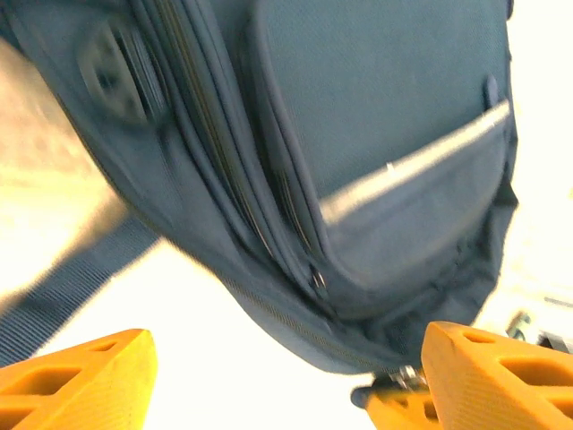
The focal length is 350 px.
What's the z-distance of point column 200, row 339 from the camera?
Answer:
roughly 20.5 cm
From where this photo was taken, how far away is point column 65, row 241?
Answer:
roughly 15.7 cm
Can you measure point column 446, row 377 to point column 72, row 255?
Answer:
roughly 15.6 cm
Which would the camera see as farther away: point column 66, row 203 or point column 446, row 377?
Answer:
point column 66, row 203
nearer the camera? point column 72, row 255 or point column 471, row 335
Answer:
point column 471, row 335
